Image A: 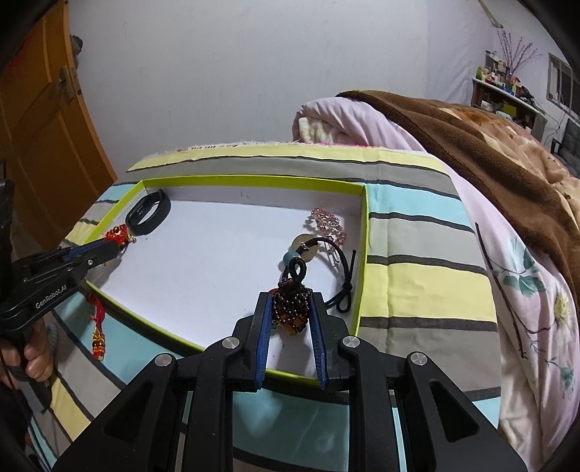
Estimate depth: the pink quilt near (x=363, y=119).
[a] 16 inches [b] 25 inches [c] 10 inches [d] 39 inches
a
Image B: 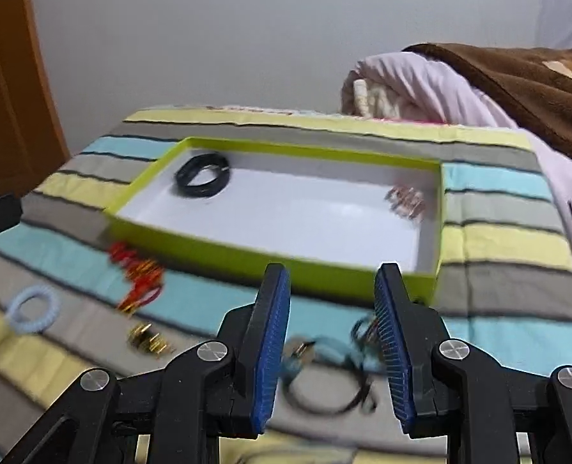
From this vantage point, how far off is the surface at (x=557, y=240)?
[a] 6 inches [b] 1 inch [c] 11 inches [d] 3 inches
c
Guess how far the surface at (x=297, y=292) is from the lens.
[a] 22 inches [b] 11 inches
b
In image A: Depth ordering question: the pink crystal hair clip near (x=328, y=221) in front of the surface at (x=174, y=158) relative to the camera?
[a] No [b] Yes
b
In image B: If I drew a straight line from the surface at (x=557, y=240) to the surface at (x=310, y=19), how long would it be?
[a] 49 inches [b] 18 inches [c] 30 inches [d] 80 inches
a
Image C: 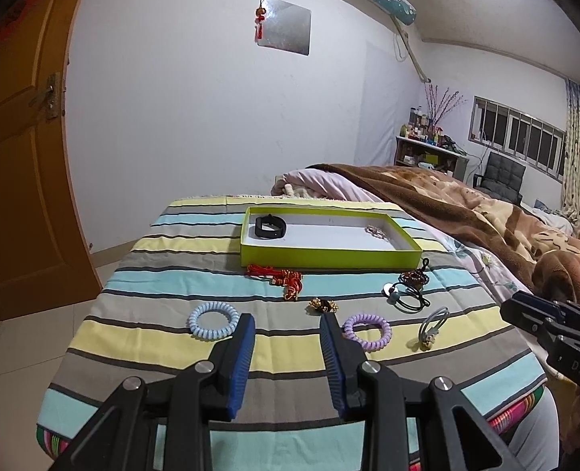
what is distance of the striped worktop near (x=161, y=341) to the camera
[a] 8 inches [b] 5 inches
a
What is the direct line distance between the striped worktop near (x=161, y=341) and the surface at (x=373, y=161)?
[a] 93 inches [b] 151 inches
a
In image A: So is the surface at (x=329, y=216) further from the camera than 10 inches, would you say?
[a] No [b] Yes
a
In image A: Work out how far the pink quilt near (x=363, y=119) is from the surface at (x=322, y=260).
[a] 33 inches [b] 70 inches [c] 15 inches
c
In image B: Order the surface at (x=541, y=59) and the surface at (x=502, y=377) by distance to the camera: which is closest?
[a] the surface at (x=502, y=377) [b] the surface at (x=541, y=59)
a
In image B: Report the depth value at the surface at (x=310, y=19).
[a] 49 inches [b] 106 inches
a
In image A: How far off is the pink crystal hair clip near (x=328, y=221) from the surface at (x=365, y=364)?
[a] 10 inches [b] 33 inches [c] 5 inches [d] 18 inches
c
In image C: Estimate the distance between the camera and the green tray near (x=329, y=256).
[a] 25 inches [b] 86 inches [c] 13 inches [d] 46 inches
c
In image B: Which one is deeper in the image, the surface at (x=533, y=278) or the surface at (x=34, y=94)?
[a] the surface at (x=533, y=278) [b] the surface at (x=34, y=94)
b
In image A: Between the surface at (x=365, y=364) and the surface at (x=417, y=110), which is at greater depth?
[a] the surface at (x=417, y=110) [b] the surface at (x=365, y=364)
a
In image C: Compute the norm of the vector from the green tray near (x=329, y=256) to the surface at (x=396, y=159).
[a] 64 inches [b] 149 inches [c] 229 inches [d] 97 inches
d
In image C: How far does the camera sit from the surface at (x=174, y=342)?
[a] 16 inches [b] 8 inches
b
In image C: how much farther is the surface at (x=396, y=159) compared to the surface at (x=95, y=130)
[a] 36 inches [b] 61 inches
b
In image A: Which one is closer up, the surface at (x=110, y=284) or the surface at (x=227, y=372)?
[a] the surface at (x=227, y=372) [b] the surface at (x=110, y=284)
a
